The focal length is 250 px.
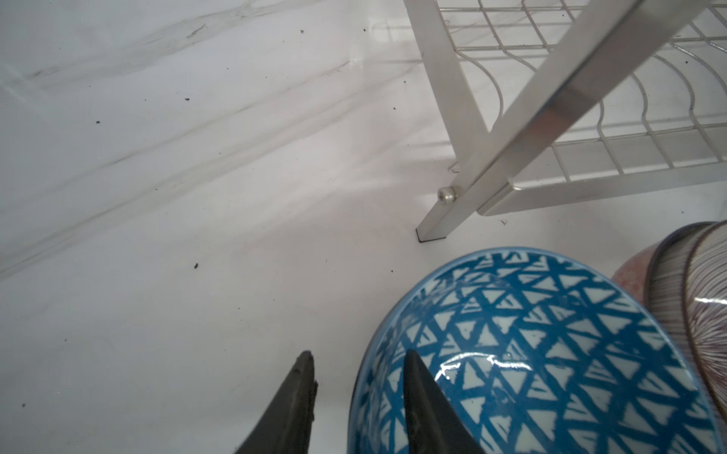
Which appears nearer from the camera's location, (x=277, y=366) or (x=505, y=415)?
(x=505, y=415)

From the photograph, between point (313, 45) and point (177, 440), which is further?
point (313, 45)

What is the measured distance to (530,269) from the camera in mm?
96

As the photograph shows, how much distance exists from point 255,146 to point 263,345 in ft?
0.420

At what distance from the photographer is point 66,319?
0.143m

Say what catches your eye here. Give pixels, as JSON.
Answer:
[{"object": "pink bowl", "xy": [629, 283]}]

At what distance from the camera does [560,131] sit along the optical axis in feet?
0.273

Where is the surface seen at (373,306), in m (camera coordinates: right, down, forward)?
(0.009, 0.050, 0.158)

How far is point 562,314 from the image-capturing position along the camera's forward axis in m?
0.105

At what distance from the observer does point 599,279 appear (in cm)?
8.9

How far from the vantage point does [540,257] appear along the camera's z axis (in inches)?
3.53

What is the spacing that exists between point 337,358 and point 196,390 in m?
0.077

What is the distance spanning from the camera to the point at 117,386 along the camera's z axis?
0.442 ft

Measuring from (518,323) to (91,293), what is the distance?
0.231 meters

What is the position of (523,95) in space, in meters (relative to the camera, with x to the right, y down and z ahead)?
(0.049, -0.035, 0.077)

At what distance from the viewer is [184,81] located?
0.204 m

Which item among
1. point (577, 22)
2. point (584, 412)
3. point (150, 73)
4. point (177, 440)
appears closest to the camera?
point (577, 22)

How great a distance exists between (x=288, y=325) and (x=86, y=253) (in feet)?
0.429
